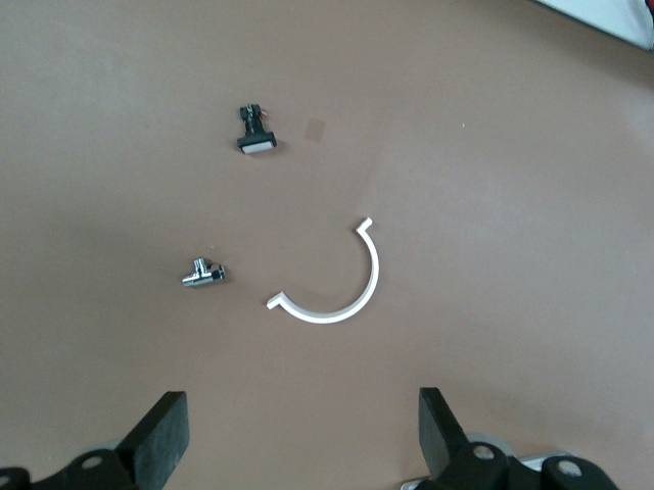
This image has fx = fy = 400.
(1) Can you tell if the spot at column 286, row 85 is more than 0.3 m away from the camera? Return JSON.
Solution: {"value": true}
